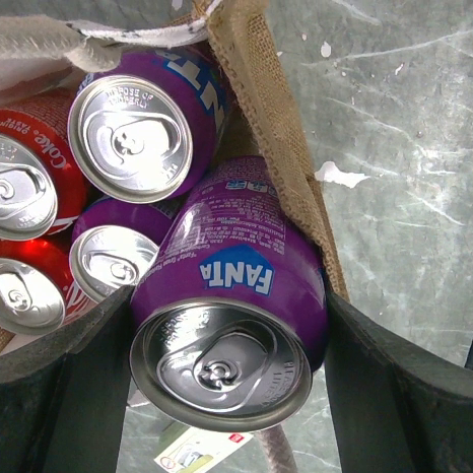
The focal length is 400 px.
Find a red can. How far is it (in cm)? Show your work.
Position in the image: (14, 178)
Endpoints: (1, 108), (33, 237)
Size in the image = √((33 - 1)² + (237 - 108)²) = 133 px
Real size ≈ 6.1 cm
Depth = focal length · real size / size in the image = 400 · 6.1 / 133 = 18.3 cm
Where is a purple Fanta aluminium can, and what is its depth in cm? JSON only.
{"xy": [228, 303], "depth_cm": 10.4}
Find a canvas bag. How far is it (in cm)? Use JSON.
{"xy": [27, 53], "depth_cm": 9.8}
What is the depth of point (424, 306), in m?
0.33
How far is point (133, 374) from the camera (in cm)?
11.9
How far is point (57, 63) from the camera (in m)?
0.20
